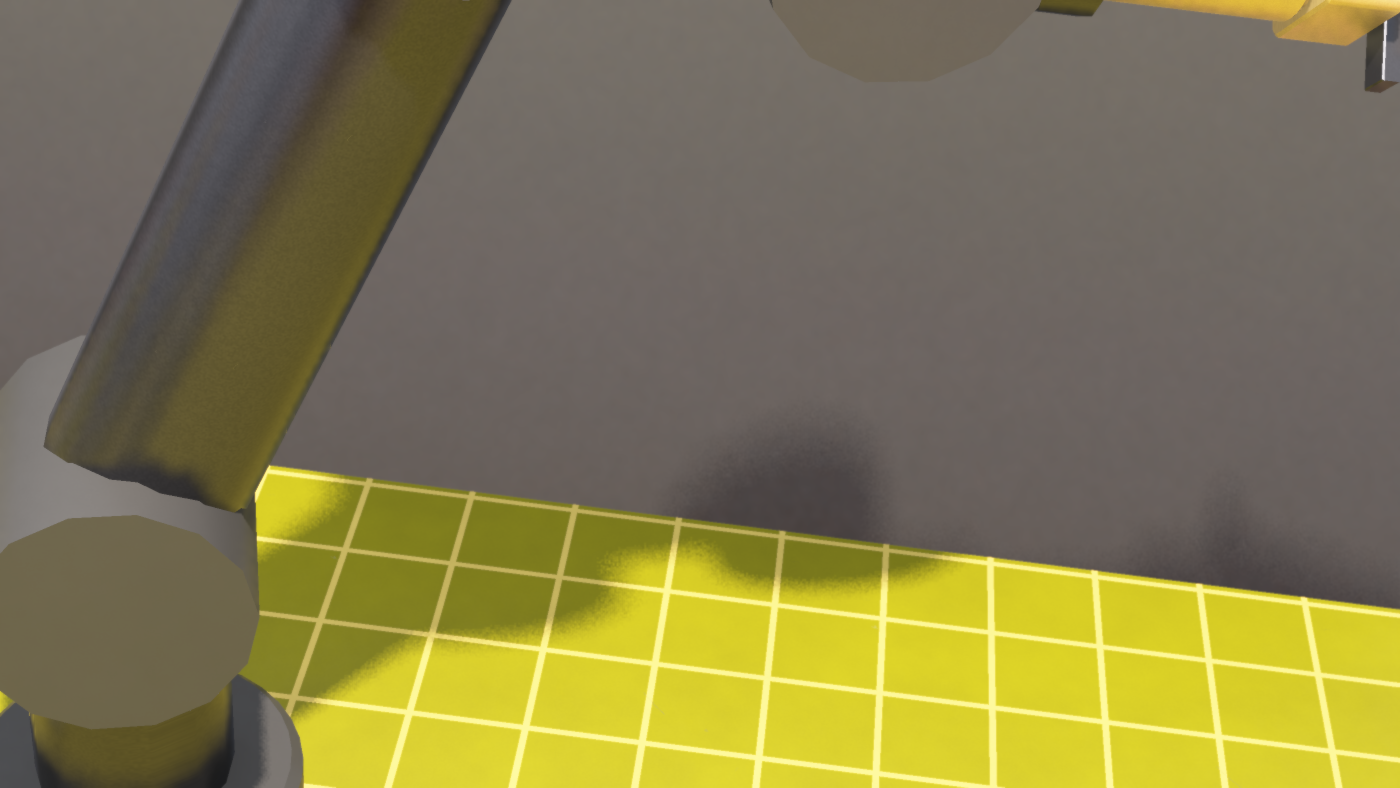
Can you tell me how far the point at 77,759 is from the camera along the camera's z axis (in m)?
0.76

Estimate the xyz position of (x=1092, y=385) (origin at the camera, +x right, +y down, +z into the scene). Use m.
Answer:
(0.198, -0.004, 1.156)

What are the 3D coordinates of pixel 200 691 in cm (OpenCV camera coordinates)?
(-15.9, 9.5, 72.8)

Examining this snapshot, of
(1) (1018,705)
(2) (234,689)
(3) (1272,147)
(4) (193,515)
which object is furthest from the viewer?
(3) (1272,147)

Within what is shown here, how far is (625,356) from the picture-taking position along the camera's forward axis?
117.3 centimetres

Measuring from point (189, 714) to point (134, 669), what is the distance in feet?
0.16

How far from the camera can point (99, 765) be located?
0.76 meters

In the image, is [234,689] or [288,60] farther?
[234,689]

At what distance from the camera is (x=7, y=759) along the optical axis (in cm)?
80.0

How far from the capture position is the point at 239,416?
0.69 metres

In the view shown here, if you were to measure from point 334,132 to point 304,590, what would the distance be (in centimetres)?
34.5

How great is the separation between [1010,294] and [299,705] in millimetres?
429

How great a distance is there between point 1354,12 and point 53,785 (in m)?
0.49

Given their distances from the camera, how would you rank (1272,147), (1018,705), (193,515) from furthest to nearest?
(1272,147) → (1018,705) → (193,515)

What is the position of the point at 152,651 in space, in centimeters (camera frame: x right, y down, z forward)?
(-17.1, 8.0, 71.5)

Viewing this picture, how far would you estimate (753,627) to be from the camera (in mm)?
943

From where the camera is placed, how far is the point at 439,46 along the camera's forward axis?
627 mm

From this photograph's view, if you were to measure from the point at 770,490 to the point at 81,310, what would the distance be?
0.37 meters

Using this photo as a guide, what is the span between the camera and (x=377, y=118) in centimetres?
63.6

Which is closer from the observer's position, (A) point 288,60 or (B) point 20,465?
(A) point 288,60

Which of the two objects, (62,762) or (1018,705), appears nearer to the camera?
(62,762)

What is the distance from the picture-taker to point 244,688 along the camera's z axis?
0.84m

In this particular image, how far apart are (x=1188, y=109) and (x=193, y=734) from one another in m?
0.55
